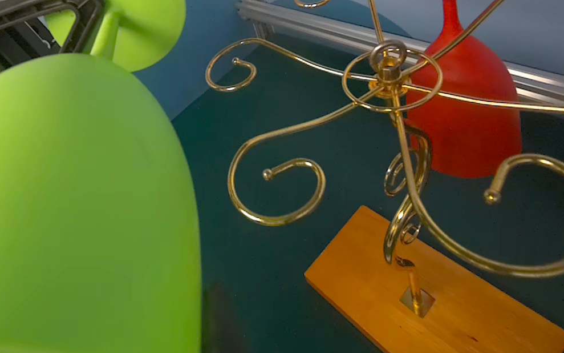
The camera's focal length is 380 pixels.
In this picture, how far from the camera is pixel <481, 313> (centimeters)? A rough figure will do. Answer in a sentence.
The z-distance from the camera to pixel <481, 313> is 48 cm.

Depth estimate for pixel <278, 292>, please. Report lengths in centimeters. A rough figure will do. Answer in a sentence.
From the lens, pixel <278, 292> is about 55 cm away.

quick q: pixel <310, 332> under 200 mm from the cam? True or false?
false

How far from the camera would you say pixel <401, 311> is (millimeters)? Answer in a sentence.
Pixel <401, 311> sits 499 mm from the camera.

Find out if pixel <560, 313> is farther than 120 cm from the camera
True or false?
false

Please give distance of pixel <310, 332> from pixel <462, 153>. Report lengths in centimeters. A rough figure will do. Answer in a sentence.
Pixel <310, 332> and pixel <462, 153> are 27 cm apart.

